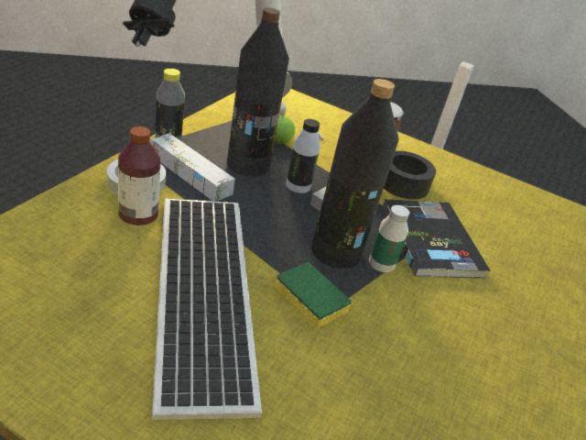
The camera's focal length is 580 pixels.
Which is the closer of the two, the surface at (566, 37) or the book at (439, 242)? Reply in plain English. Looking at the surface at (566, 37) and the book at (439, 242), what sits nearer the lens is the book at (439, 242).
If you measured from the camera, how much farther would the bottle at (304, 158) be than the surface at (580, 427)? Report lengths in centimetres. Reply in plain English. The range offset of the bottle at (304, 158) beyond the surface at (580, 427) is 29.1 cm.
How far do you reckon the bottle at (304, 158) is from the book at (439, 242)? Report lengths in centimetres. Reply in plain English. distance from the bottle at (304, 158) to the book at (439, 242) is roughly 28.9 cm
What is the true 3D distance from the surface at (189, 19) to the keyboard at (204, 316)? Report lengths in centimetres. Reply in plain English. The direct distance between the surface at (189, 19) and the keyboard at (204, 316) works out to 283.0 cm.
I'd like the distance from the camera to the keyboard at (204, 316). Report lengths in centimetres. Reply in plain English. Seen from the camera, the keyboard at (204, 316) lies at a depth of 81.0 cm.
